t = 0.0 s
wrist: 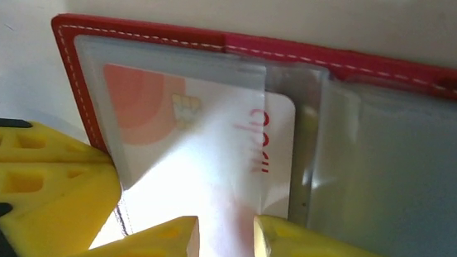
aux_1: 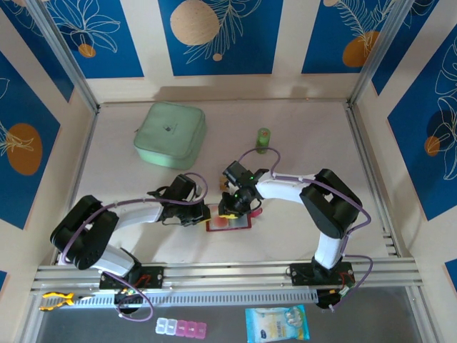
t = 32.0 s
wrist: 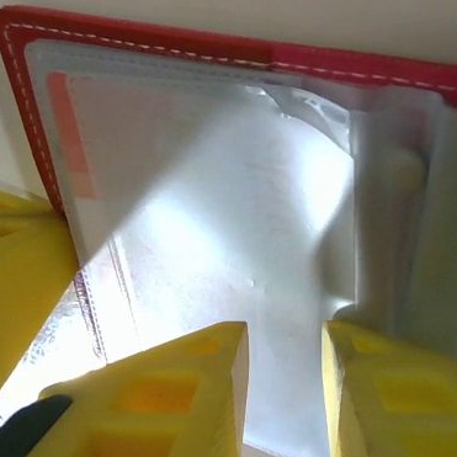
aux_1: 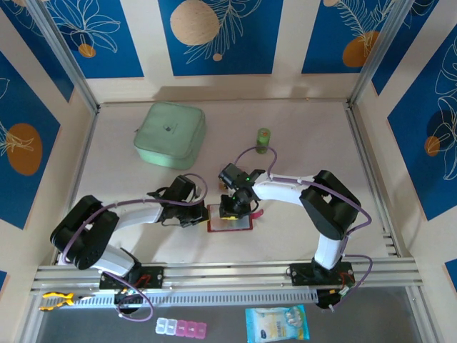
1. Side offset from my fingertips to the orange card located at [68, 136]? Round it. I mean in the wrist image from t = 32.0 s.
left: 4 cm
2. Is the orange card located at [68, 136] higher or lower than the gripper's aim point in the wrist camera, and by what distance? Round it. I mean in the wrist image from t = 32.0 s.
up: 4 cm
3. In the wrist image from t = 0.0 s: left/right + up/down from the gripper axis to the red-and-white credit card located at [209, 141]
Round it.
left: 1 cm, then up: 3 cm
